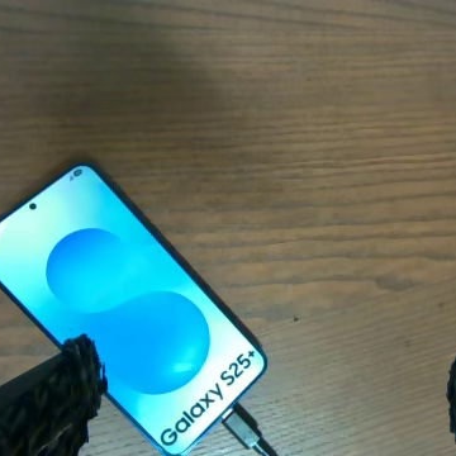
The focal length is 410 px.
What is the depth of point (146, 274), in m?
0.228
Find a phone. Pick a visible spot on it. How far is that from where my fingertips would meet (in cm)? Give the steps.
Where the fingertips would meet: pixel (271, 373), depth ≈ 9.5 cm
Phone: pixel (74, 252), depth ≈ 21.9 cm
Forward = object depth - fingertip depth = 21.9 - 9.5 = 12.4 cm
Right of the fingertips ≈ -10.7 cm
Down from the fingertips ≈ -2.1 cm
Distance = sqrt(forward^2 + right^2 + down^2) = sqrt(12.4^2 + (-10.7)^2 + (-2.1)^2) = 16.5 cm
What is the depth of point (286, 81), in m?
0.279
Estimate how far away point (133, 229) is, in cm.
22.9
